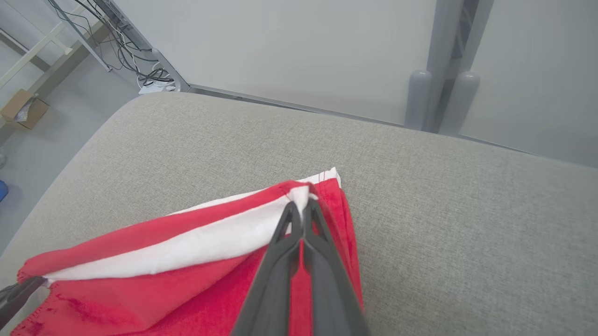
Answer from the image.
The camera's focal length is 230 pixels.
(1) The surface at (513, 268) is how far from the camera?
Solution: Roughly 6.5 inches
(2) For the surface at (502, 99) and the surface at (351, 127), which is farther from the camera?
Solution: The surface at (502, 99)
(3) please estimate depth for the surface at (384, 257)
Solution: Roughly 7.6 inches
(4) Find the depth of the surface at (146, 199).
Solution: Roughly 12.2 inches
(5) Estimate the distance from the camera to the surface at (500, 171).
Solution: Roughly 8.0 inches
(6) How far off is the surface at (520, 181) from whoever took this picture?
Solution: Roughly 7.7 inches
